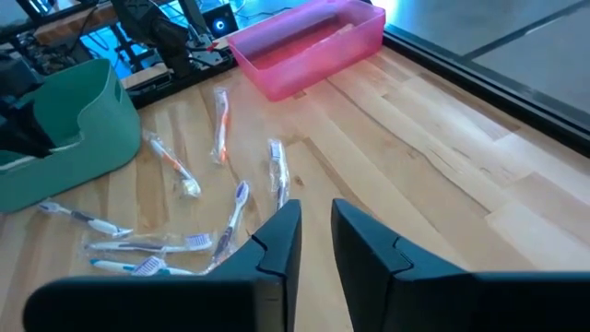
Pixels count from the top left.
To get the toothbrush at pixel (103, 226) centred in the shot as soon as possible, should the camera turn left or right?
Left

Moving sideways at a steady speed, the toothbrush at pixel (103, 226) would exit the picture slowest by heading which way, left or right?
Right

